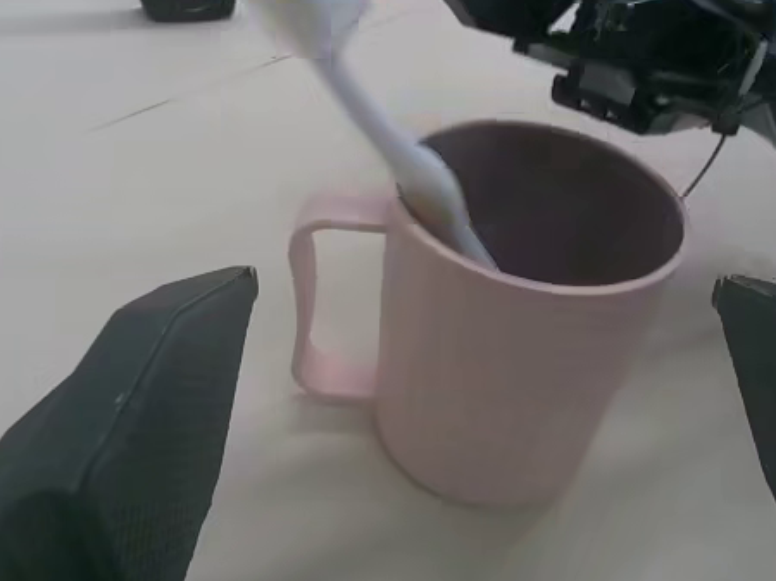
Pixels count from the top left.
**Confirm or deny: the mug at column 500, row 368 is wider than 0.06 m. Answer yes or no.**
yes

**Give the depth of the mug at column 500, row 368 relative to the camera.**
0.172 m

